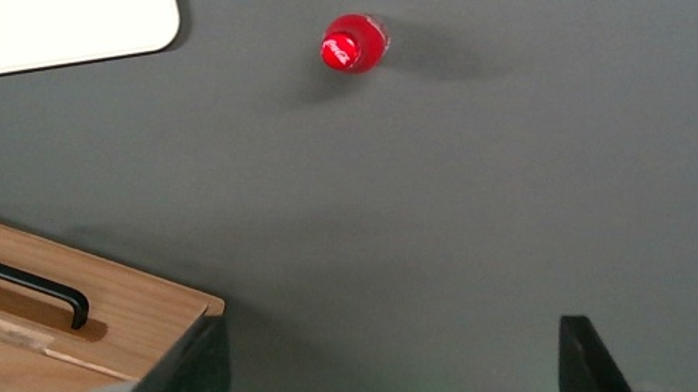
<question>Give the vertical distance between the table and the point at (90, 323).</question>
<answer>4.5 inches</answer>
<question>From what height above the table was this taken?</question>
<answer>24.0 inches</answer>
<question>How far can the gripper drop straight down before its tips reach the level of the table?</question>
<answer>18.5 inches</answer>
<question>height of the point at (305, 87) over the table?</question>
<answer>0.0 inches</answer>
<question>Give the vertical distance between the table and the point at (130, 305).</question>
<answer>2.6 inches</answer>
